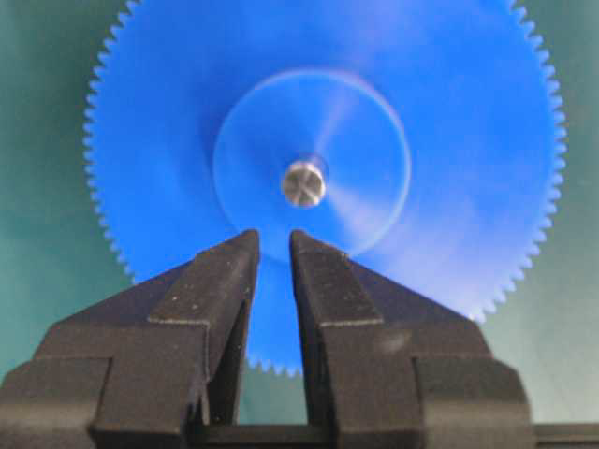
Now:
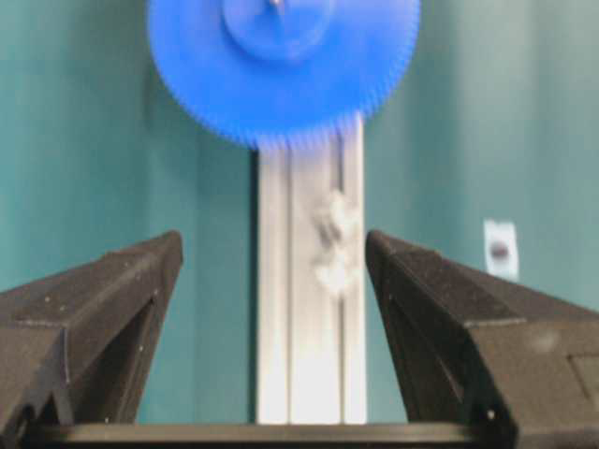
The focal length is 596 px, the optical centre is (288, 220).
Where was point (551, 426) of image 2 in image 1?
on the gripper
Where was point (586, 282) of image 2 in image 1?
out of view
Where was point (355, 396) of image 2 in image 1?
out of view
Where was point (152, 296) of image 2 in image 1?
on the gripper
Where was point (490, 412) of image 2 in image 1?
on the gripper
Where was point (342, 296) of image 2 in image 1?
out of view
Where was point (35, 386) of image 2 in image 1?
on the gripper
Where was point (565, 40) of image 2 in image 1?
out of view
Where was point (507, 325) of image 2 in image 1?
on the gripper
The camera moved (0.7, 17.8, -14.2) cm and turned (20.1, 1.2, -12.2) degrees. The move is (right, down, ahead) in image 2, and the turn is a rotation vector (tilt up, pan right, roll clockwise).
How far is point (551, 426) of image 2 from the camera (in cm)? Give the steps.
Match in image 1: it moves with the camera, so can't triangulate
Depth by eye ≈ 7.2 cm
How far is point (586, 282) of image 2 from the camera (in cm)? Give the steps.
Match in image 1: out of view, so can't triangulate
Depth by eye ≈ 33.5 cm
